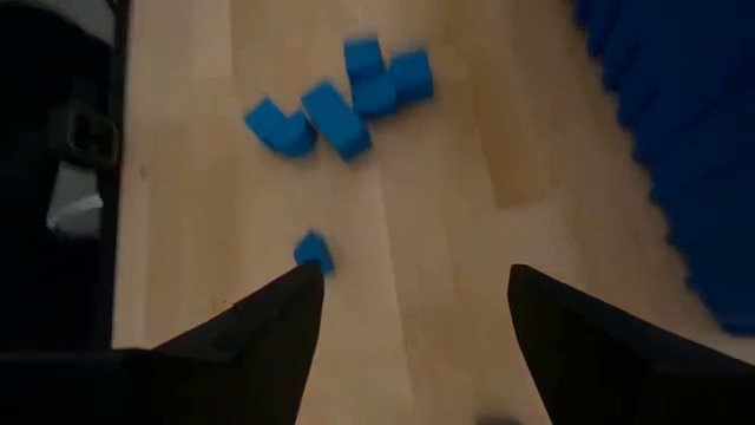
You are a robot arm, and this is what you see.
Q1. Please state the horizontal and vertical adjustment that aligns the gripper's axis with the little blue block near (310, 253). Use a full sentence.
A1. Aligning the claw with the little blue block near (310, 253) in the end effector's frame takes 6.3cm to the left and 7.3cm down.

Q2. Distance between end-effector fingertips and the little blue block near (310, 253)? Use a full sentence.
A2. The gap between the jaw tips and the little blue block near (310, 253) is about 18.9cm.

